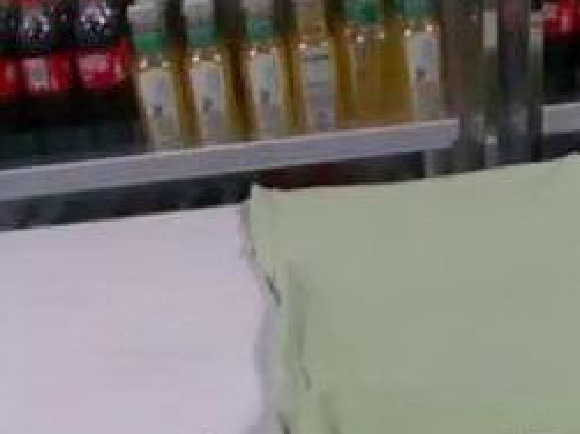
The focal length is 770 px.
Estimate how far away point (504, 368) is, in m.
0.348
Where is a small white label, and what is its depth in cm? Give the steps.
Position in the image: (269, 100)
Endpoints: (262, 53), (273, 136)
Size in pixels = √((273 - 262)² + (136 - 53)²) = 84 px
Actual size ≈ 11.0 cm
Depth = focal length · actual size / size in pixels = 770 · 11.0 / 84 = 100.8 cm
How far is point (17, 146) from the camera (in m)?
1.027
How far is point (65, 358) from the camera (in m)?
0.394
